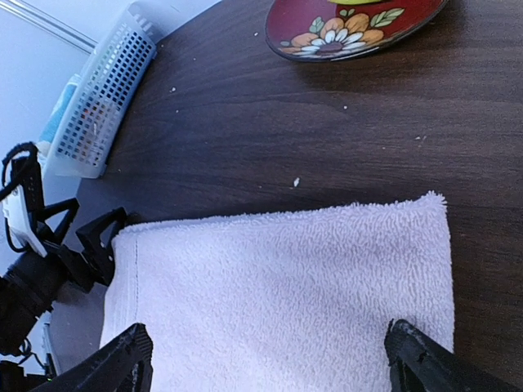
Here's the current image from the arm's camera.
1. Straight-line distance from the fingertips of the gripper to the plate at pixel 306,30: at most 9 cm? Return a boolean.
false
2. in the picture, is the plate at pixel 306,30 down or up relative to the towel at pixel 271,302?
up
